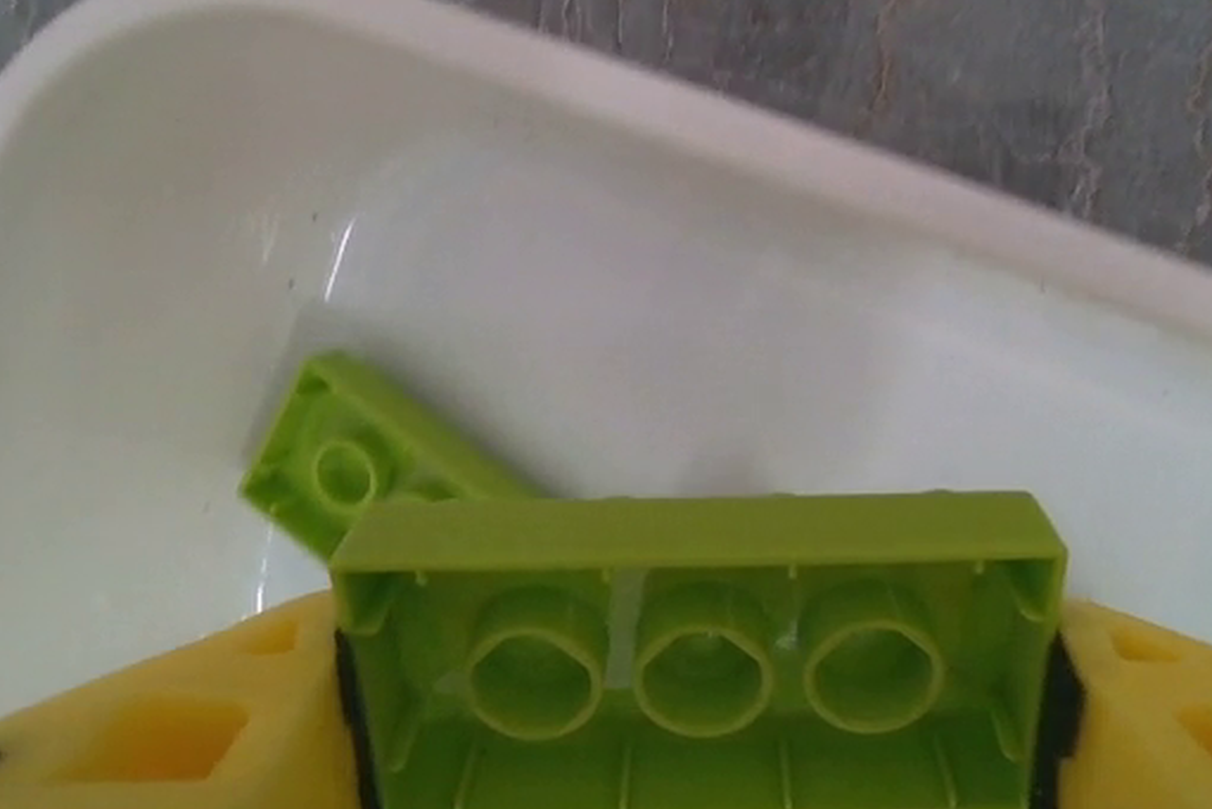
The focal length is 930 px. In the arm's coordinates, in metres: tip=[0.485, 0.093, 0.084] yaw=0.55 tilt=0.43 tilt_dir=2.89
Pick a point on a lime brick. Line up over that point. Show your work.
Lime brick: at (696, 691)
Going straight down, the gripper lands at: (720, 649)
Error right in the image ≈ 0.000 m
Error up in the image ≈ 0.000 m
Image right, in the arm's axes = (cos(yaw), sin(yaw)) = (cos(0.55), sin(0.55)) = (0.853, 0.523)
Image up, in the arm's axes = (-sin(yaw), cos(yaw)) = (-0.523, 0.853)
Move = error right × image right + error up × image up = 0.000 × (0.853, 0.523) + 0.000 × (-0.523, 0.853) = (0.000, 0.000) m
Goal = tip + move = (0.485, 0.093) + (0.000, 0.000) = (0.485, 0.093) m
Length of the move = √(0.000² + 0.000²) = 0.000 m
Lined up before the move (within 0.02 m)? 0.000 < 0.02, so yes
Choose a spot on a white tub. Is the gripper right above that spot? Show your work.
White tub: at (897, 357)
Going straight down, the gripper lands at: (720, 649)
Error right in the image ≈ 0.009 m
Error up in the image ≈ 0.019 m
Image right, in the arm's axes = (cos(yaw), sin(yaw)) = (cos(0.55), sin(0.55)) = (0.853, 0.523)
Image up, in the arm's axes = (-sin(yaw), cos(yaw)) = (-0.523, 0.853)
Move = error right × image right + error up × image up = 0.009 × (0.853, 0.523) + 0.019 × (-0.523, 0.853) = (-0.002, 0.021) m
Goal = tip + move = (0.485, 0.093) + (-0.002, 0.021) = (0.483, 0.114) m
Length of the move = √((-0.002)² + 0.021²) = 0.021 m
Lined up (within 0.02 m)? 0.021 ≥ 0.02, so no
